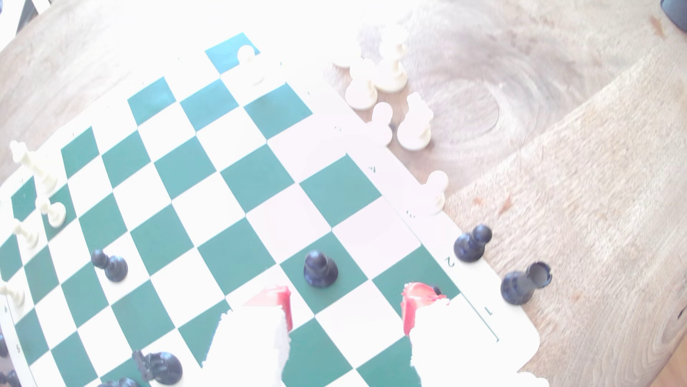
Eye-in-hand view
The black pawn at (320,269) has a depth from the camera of 9 in.
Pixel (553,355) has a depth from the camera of 9 in.
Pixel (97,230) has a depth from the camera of 10 in.
